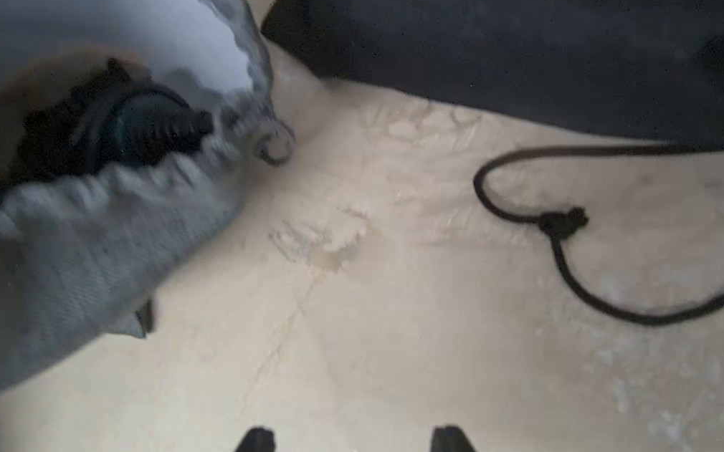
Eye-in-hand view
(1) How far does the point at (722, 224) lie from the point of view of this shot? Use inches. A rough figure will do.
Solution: 7 inches
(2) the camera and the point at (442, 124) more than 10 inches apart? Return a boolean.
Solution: False
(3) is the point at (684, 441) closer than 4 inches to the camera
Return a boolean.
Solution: False
